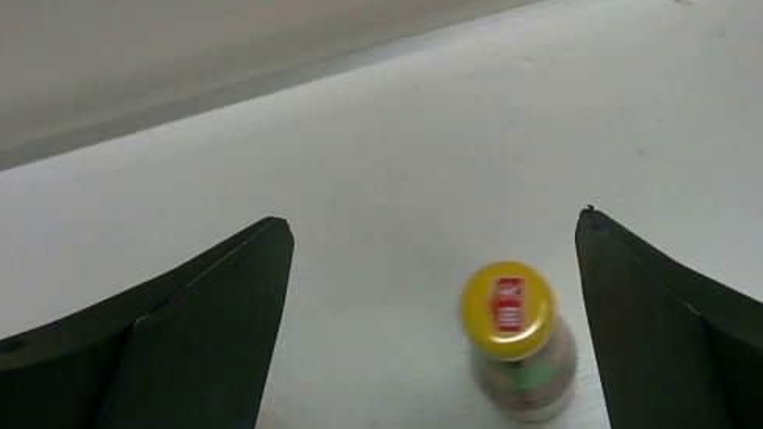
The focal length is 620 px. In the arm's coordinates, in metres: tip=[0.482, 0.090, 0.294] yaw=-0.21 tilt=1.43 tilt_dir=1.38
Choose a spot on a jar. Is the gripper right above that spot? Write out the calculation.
Jar: at (524, 356)
Going straight down, the gripper lands at: (478, 317)
Error right in the image ≈ 0.015 m
Error up in the image ≈ -0.011 m
Image right, in the arm's axes = (cos(yaw), sin(yaw)) = (cos(-0.21), sin(-0.21)) = (0.978, -0.208)
Image up, in the arm's axes = (-sin(yaw), cos(yaw)) = (0.208, 0.978)
Move = error right * image right + error up * image up = 0.015 * (0.978, -0.208) + (-0.011) * (0.208, 0.978) = (0.012, -0.014) m
New position = tip + move = (0.482, 0.090) + (0.012, -0.014) = (0.494, 0.076) m
Length of the move = sqrt(0.012^2 + (-0.014)^2) = 0.018 m
Lined up (within 0.02 m)? 0.018 < 0.02, so yes
